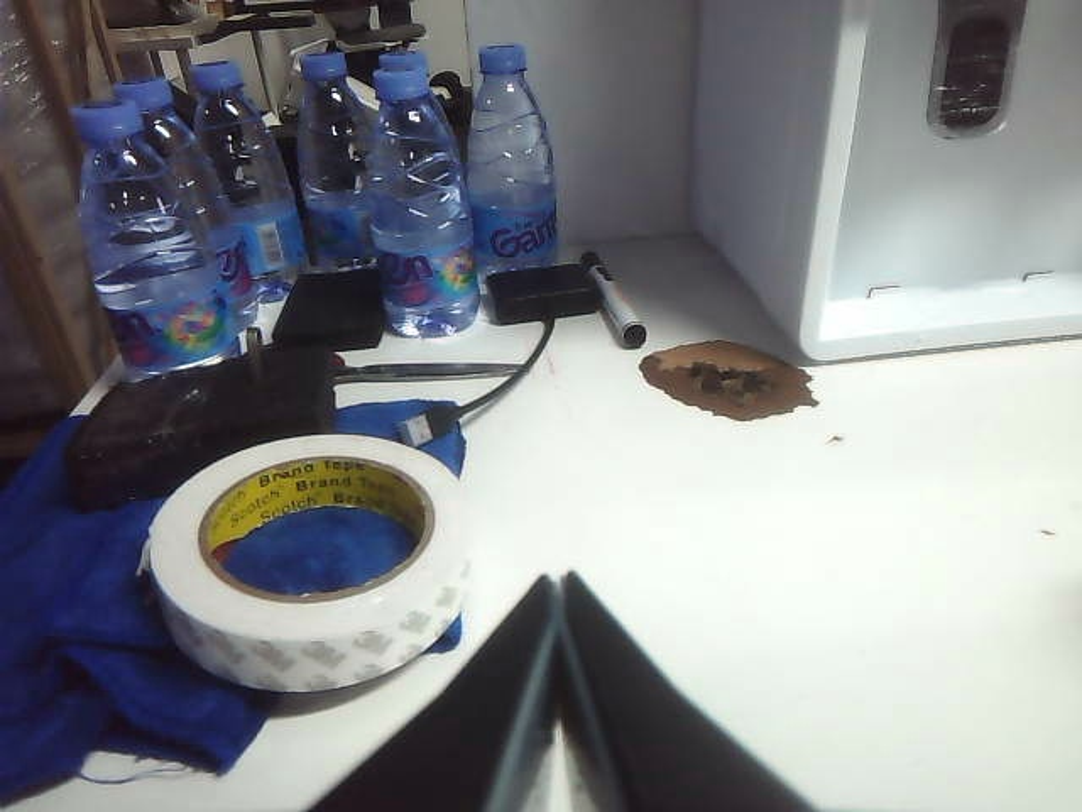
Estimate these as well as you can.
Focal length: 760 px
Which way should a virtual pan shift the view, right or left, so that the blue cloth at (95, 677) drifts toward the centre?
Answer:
Left.
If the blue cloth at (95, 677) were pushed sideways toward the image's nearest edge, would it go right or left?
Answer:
Left.
